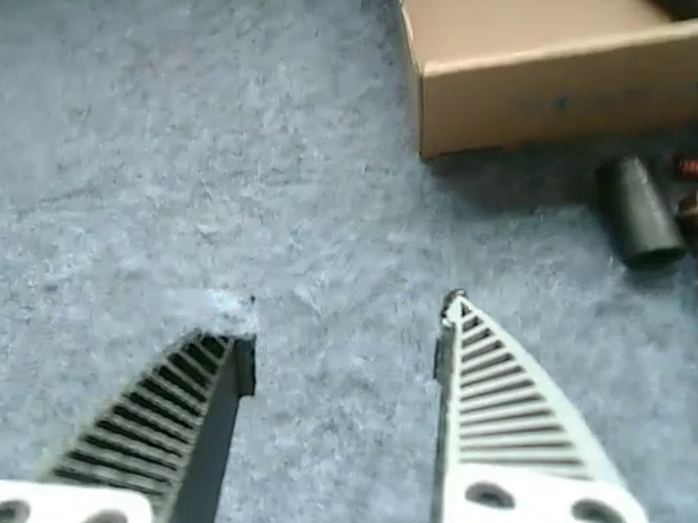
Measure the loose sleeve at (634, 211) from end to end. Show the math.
True size ≈ 3.7 cm
Edges: (609, 160), (661, 263)
Size in pixels = √((661 - 609)² + (263 - 160)²) = 115 px
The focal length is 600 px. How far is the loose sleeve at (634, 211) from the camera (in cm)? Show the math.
Distance from the camera = focal length · true size / size in pixels = 600 · 3.7 / 115 = 19.3 cm
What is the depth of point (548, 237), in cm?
20.4
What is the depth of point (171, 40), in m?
0.288
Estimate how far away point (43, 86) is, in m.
0.291
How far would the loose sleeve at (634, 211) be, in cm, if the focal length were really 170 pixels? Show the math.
Distance from the camera = focal length · true size / size in pixels = 170 · 3.7 / 115 = 5.5 cm
